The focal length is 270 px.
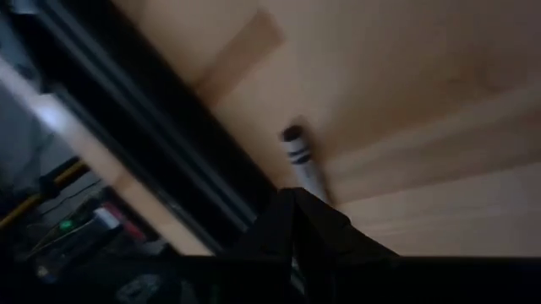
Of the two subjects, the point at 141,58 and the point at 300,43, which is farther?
the point at 141,58

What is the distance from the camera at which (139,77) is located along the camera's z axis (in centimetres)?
11.6

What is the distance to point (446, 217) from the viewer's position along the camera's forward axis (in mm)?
100

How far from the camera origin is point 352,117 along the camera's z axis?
9.3 centimetres

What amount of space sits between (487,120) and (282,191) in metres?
0.07

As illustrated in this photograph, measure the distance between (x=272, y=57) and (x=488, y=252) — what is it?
106 millimetres

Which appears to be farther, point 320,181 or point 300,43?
point 320,181

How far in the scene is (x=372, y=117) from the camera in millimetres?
90

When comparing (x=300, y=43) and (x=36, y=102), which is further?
(x=36, y=102)

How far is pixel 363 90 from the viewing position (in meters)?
0.09

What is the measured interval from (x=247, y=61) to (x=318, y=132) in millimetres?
37

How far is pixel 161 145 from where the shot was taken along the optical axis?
13.0 cm

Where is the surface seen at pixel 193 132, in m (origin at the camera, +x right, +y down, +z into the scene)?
(-0.035, -0.010, 0.122)

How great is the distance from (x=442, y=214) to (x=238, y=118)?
88 mm

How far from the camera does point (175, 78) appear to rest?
120 mm

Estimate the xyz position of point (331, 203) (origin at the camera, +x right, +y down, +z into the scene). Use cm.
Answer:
(2.7, 2.2, 12.4)

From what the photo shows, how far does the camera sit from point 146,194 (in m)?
0.22

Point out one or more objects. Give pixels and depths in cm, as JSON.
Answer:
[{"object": "single grey-white crayon", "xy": [302, 160], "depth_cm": 10.8}]
